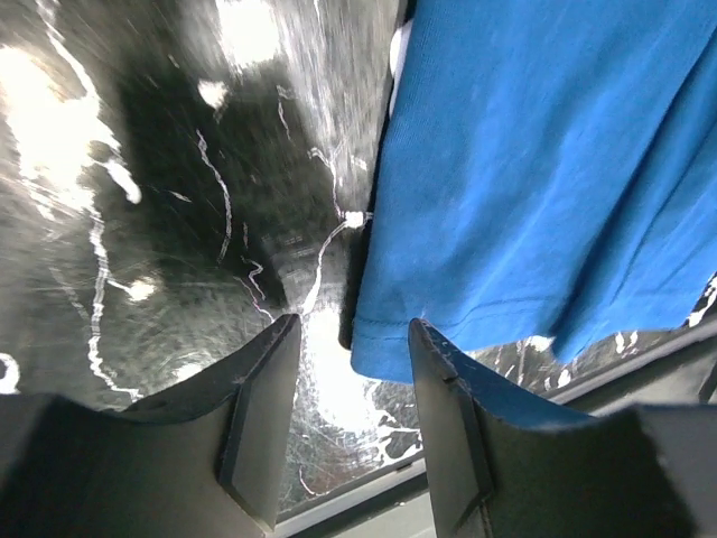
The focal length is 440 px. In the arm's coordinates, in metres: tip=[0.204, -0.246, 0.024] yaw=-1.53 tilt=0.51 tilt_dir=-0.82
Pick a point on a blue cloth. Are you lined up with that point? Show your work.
Blue cloth: pixel (546, 195)
Spot straight below the gripper: (338, 304)
Gap right in the picture ≈ 0.079 m
Gap up in the picture ≈ 0.036 m
Picture right, in the arm's axes = (cos(yaw), sin(yaw)) = (cos(-1.53), sin(-1.53)) = (0.041, -0.999)
Picture up, in the arm's axes = (-sin(yaw), cos(yaw)) = (0.999, 0.041)
Move = gap right * picture right + gap up * picture up = 0.079 * (0.041, -0.999) + 0.036 * (0.999, 0.041) = (0.039, -0.077) m
Target = tip + move = (0.204, -0.246) + (0.039, -0.077) = (0.243, -0.323) m
Distance to move = sqrt(0.039^2 + (-0.077)^2) = 0.086 m
Lined up (within 0.02 m)? 0.086 >= 0.02, so no
